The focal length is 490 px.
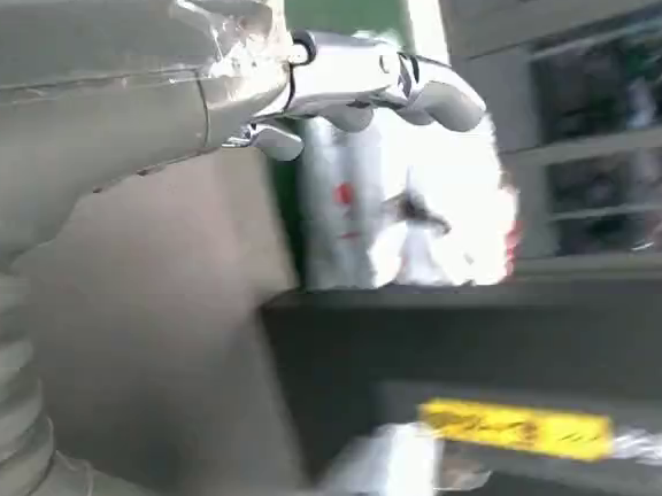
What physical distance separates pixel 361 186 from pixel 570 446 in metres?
0.23

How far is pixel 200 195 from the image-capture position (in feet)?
1.03

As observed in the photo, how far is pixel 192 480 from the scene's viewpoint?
11.22 inches

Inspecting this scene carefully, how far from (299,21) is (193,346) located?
0.963 ft

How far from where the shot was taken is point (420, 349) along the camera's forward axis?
25.7 cm

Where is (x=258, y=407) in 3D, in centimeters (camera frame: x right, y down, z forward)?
(-4.8, 10.6, 32.8)

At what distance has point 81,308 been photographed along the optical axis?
246 mm

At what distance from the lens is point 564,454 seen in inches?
8.78

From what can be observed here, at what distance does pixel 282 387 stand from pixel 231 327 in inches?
2.14

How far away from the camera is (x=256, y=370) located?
0.33 meters

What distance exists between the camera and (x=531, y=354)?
22.1cm

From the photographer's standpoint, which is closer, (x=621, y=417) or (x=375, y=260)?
(x=621, y=417)

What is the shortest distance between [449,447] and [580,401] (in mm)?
80

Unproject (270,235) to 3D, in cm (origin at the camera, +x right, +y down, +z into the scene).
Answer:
(-4.2, -0.8, 35.6)

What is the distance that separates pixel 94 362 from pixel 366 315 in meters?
0.14

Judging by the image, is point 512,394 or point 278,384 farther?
point 278,384

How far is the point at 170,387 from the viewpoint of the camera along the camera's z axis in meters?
0.28

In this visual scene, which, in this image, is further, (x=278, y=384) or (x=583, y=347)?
(x=278, y=384)

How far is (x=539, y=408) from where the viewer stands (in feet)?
0.74

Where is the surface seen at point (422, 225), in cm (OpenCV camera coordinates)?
(7.4, -1.8, 39.0)

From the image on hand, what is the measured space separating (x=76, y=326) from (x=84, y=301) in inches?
0.50
